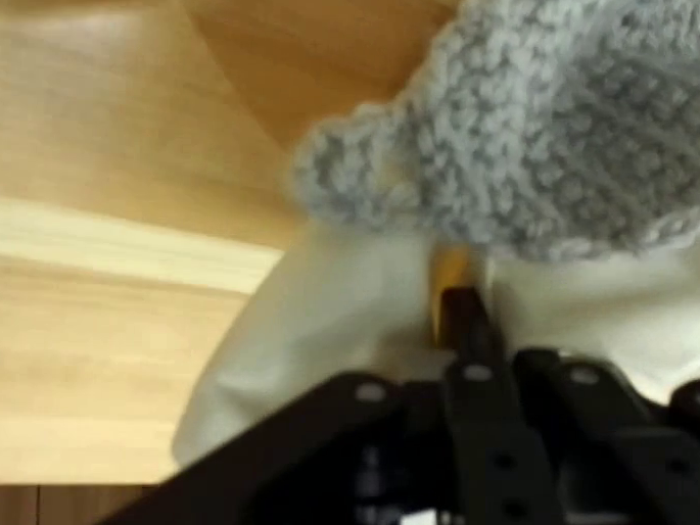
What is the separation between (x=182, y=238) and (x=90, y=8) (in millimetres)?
86

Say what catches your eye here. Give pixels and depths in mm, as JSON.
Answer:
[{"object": "cream bag", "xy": [324, 332], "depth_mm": 159}]

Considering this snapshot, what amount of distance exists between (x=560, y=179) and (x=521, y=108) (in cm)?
1.8

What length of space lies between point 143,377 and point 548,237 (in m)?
0.200

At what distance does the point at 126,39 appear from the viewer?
0.181 meters

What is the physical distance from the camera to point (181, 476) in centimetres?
9.8

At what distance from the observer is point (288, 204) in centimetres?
24.1

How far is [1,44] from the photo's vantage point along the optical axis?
0.175 meters

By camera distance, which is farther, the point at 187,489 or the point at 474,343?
the point at 474,343

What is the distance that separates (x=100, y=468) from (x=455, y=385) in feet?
0.943

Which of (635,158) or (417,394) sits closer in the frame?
(417,394)

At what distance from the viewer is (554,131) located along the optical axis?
160 millimetres

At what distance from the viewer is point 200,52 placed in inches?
7.42

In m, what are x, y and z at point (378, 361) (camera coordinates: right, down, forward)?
(0.006, 0.021, 0.157)

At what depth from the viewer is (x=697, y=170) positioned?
0.149 metres

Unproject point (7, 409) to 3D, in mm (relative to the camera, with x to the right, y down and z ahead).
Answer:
(-136, 58, 301)

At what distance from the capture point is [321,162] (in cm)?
15.6

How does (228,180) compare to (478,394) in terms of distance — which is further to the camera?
(228,180)
